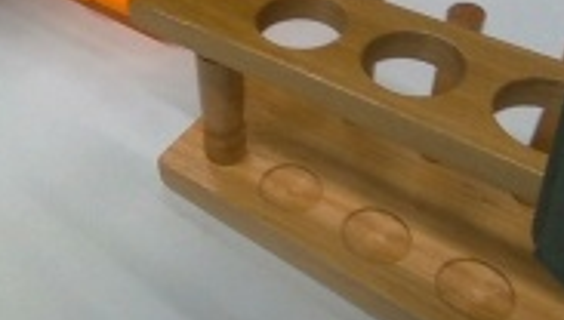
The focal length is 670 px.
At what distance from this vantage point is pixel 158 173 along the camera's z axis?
248 mm

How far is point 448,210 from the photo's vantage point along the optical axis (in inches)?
8.69

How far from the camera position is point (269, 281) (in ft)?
0.726

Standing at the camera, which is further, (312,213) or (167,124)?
(167,124)

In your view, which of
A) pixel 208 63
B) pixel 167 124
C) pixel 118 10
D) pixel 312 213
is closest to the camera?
pixel 208 63

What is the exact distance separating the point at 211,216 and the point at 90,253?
4.3cm

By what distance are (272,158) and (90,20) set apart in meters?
0.133

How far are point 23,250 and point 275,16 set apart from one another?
0.122 metres

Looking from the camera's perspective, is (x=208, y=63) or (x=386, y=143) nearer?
(x=208, y=63)

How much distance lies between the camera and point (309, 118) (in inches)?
9.66

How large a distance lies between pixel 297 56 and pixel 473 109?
4.0 cm

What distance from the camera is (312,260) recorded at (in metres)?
0.214

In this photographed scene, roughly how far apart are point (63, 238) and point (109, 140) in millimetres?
47

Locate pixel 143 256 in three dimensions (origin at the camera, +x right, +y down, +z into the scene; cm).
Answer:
(-4.7, 3.3, 22.5)

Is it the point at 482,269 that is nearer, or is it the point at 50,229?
the point at 482,269

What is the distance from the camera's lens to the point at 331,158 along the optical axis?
0.765 feet

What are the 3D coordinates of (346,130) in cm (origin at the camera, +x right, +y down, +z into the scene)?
(2.1, -1.1, 24.1)

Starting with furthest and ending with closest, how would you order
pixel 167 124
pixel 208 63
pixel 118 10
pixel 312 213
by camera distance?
pixel 118 10 > pixel 167 124 > pixel 312 213 > pixel 208 63

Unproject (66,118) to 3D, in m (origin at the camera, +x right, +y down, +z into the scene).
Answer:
(-0.089, -0.016, 0.267)

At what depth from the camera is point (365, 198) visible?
0.223 m

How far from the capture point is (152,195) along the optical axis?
0.242 meters

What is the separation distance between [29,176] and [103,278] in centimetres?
5.6

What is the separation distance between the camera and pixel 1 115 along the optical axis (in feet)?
0.878
